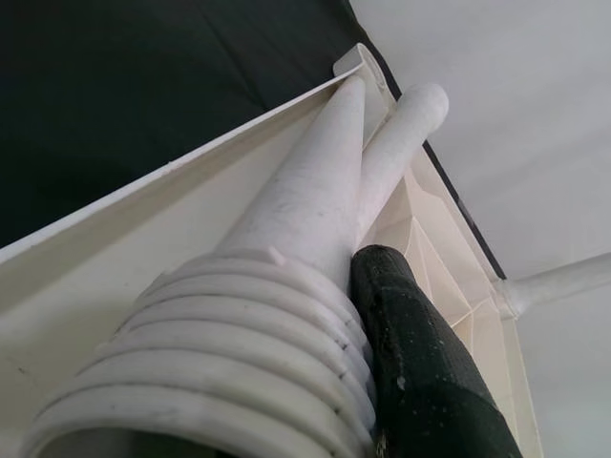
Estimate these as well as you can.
Question: How far does the loose leg located at (305, 211) sit from the point at (134, 335)? Round it. Don't use digits.
Answer: five centimetres

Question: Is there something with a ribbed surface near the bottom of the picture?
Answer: Yes, a white ribbed piece.

Question: Of the loose leg located at (305, 211) and the point at (58, 392), which sits deeper in the scene?
Answer: the loose leg located at (305, 211)

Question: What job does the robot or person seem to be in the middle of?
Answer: It seems to be handling pole-like parts at a white plastic piece, perhaps to put together or take apart a small table.

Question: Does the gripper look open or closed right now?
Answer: It's hard to tell, because the parts near the camera hide how far apart the fingers are.

